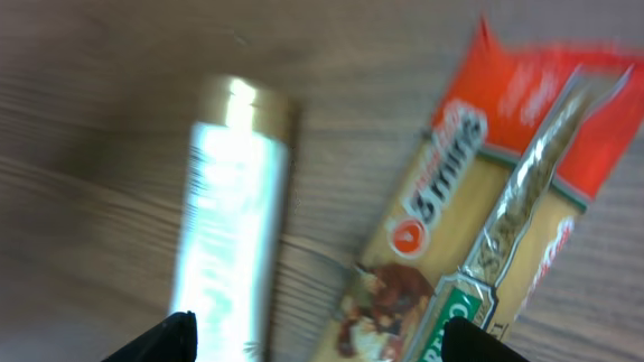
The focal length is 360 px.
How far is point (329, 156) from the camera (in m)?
0.222
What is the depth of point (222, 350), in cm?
21.2
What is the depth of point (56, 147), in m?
0.292
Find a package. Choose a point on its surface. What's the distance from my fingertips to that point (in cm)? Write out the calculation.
Where the fingertips would meet: at (319, 333), depth ~ 9.5 cm
Package: at (541, 112), depth ~ 14.8 cm
Ahead = object depth - fingertip depth = 14.8 - 9.5 = 5.3 cm
Right of the fingertips ~ 9.1 cm
Down from the fingertips ~ -7.1 cm
Total distance = sqrt(ahead**2 + right**2 + down**2) = sqrt(5.3**2 + 9.1**2 + (-7.1)**2) = 12.7 cm
